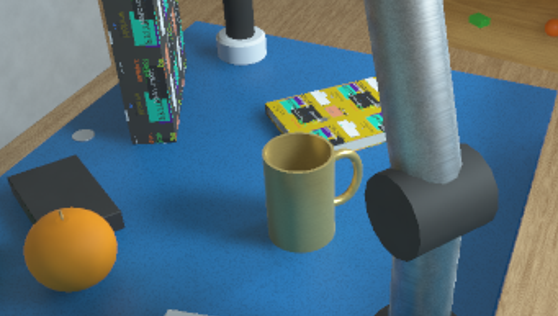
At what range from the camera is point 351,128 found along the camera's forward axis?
0.90 m

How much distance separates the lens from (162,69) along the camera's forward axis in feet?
2.83

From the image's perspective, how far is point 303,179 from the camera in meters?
0.69

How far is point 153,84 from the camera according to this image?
873 millimetres

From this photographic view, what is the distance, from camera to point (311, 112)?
36.76 inches

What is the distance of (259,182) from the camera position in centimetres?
84.7

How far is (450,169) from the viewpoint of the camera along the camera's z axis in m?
0.49

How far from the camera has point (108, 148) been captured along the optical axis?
91.6cm

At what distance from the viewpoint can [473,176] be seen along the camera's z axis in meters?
0.50
